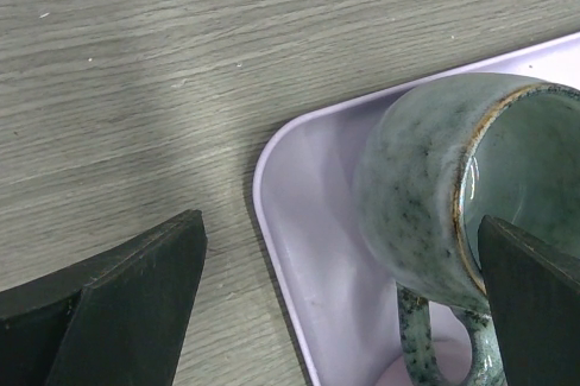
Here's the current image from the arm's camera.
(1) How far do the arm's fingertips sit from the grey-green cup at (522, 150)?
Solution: 0.10 m
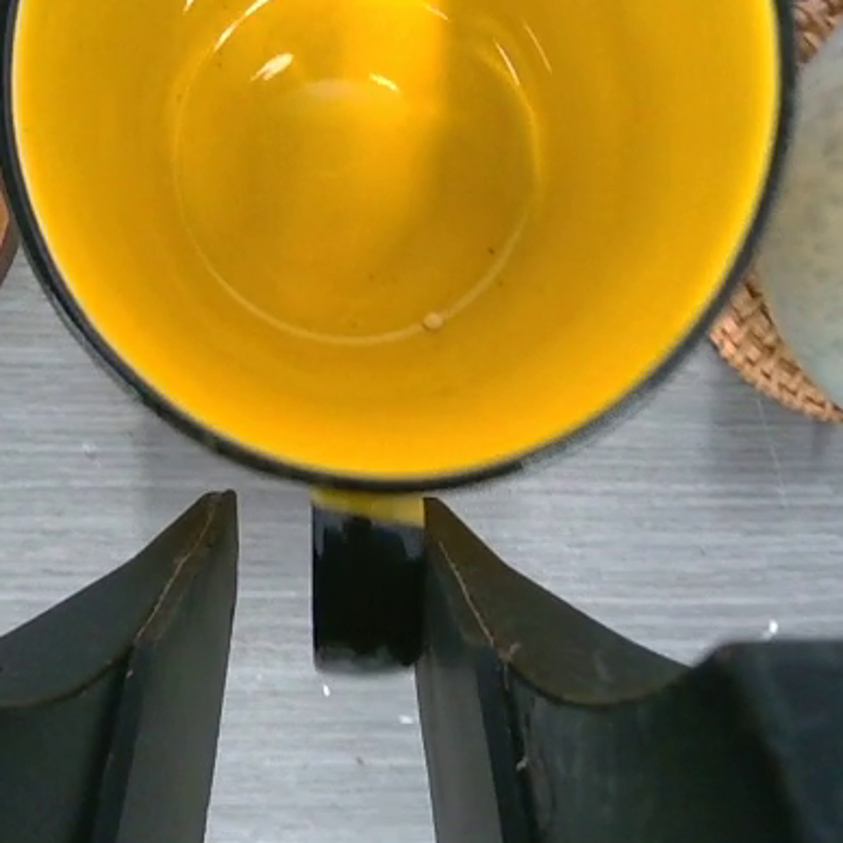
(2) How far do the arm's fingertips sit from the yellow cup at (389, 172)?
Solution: 0.07 m
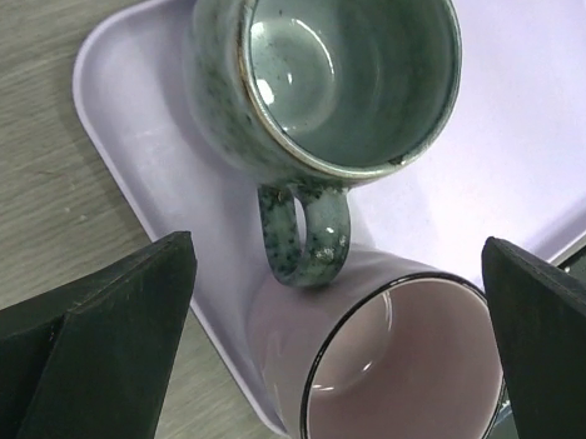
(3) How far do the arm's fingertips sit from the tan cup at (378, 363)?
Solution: 0.13 m
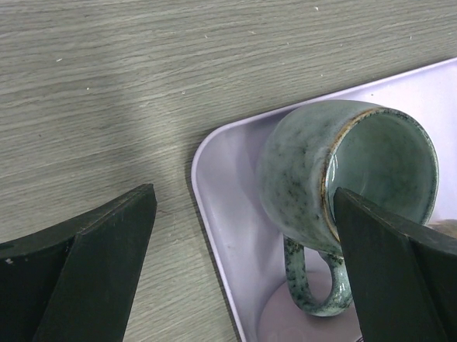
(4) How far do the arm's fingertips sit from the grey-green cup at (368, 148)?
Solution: 0.10 m
